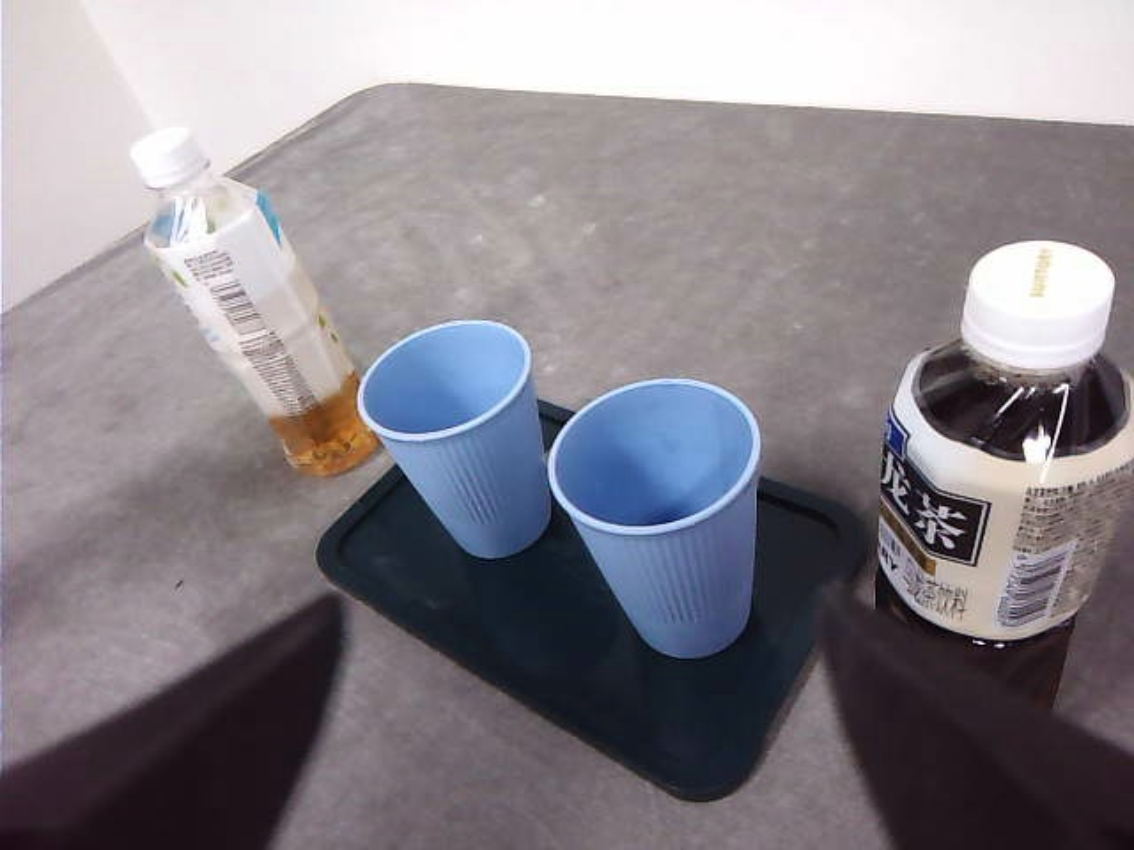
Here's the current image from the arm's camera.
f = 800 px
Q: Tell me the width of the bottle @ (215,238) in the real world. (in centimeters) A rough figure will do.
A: 6 centimeters
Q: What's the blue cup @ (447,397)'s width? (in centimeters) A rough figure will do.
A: 7 centimeters
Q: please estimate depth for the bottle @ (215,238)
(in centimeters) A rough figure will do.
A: 38 centimeters
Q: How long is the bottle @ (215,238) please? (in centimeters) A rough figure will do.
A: 21 centimeters
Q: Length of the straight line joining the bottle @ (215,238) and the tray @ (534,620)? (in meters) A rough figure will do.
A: 0.24 meters
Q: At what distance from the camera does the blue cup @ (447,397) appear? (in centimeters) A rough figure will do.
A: 40 centimeters
